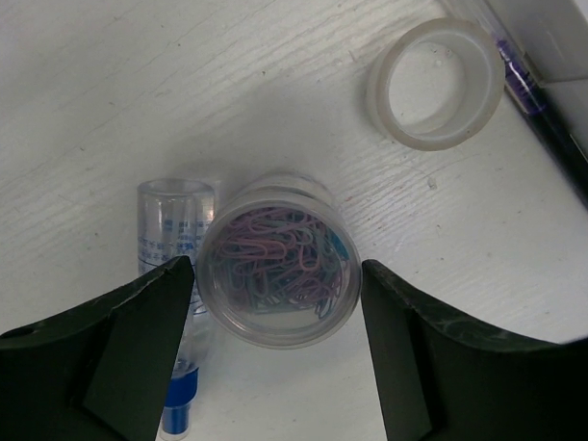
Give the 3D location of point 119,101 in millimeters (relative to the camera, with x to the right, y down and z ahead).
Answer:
(-75, -52, 162)

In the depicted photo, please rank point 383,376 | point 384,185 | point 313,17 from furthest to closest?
point 384,185
point 313,17
point 383,376

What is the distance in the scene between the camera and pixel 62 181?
0.171 m

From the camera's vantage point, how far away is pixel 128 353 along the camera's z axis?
9.0 centimetres

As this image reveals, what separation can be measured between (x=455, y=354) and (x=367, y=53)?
0.135 m

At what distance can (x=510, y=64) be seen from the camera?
159mm

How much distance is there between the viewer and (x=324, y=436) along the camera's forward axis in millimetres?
218

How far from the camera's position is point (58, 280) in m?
0.185

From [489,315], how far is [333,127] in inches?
5.03

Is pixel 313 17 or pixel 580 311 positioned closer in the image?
pixel 313 17

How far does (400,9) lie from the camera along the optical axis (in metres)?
0.155

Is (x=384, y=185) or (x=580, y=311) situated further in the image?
(x=580, y=311)

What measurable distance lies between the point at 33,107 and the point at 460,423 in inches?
7.54

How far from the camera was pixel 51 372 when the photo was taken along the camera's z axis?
0.061 m

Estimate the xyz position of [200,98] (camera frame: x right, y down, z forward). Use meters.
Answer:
(-0.040, -0.053, 0.163)

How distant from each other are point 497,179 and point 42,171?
210 mm

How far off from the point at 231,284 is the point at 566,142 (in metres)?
0.159

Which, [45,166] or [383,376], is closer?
[383,376]

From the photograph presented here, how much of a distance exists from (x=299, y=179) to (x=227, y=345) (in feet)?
0.316

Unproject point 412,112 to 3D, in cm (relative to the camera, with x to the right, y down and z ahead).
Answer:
(5.2, -4.8, 16.7)

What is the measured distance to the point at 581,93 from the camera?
0.149 m

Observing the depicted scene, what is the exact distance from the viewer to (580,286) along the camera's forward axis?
0.194 meters

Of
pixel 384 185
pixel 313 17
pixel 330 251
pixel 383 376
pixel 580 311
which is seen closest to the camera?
pixel 383 376
